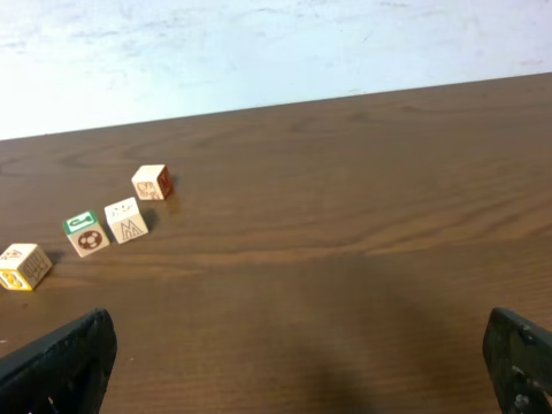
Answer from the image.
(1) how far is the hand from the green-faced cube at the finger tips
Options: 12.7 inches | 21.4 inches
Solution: 12.7 inches
